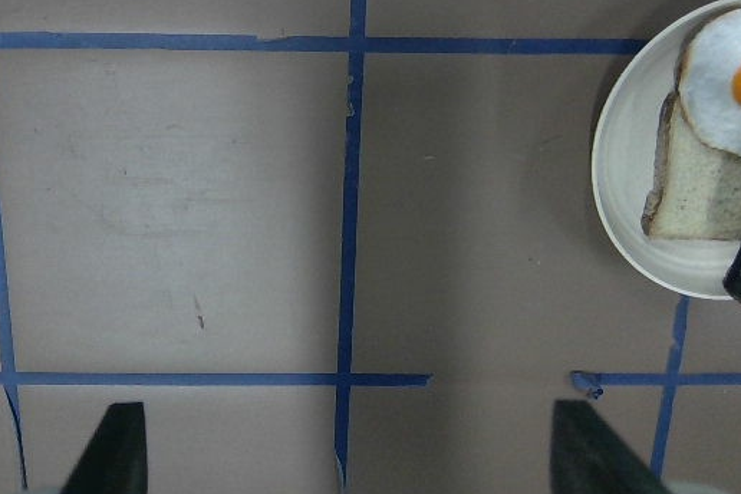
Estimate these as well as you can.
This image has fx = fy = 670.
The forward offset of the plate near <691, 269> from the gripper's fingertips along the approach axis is 11.6 inches.
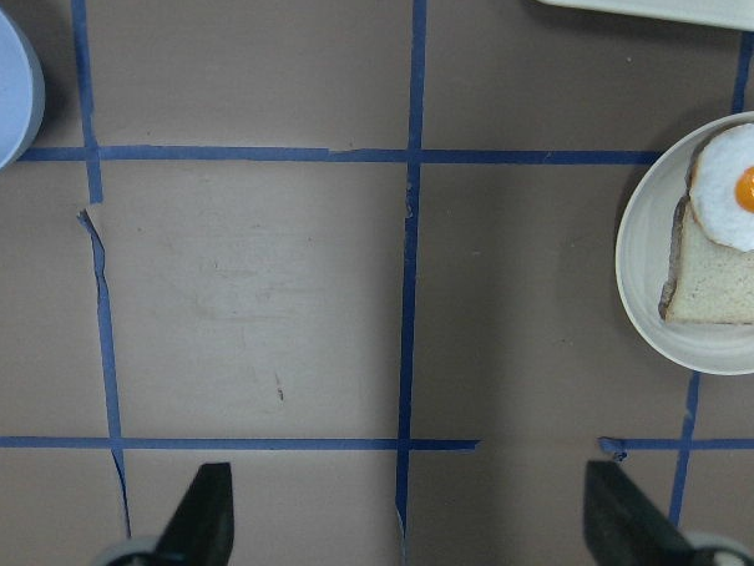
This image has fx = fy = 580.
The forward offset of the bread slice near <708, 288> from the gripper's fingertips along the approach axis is 11.2 inches.
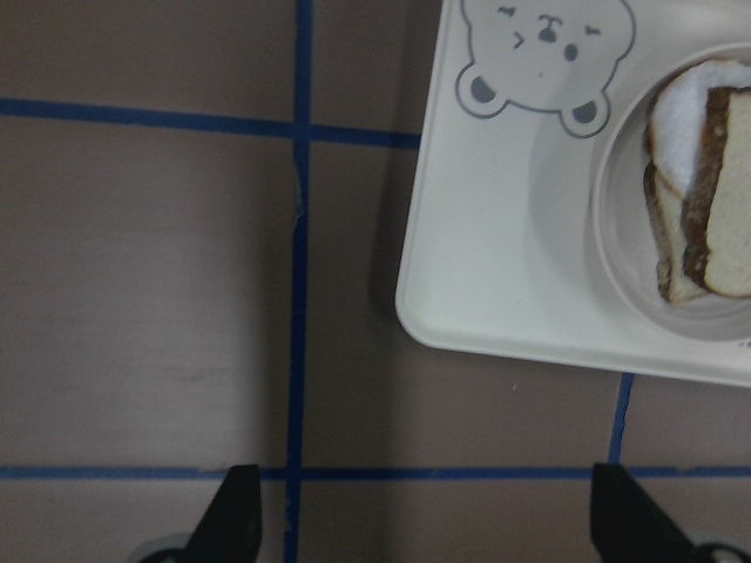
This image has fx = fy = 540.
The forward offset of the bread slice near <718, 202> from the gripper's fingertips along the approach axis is 7.2 inches.
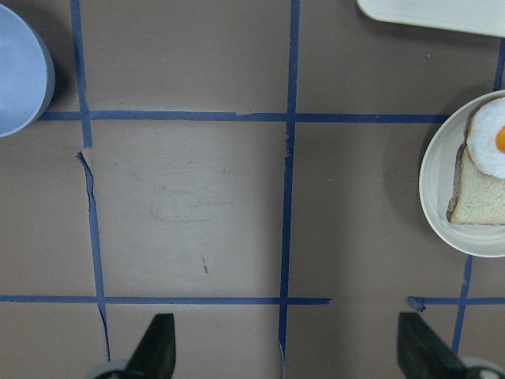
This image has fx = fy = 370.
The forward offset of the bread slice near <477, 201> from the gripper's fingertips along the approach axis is 11.1 inches.
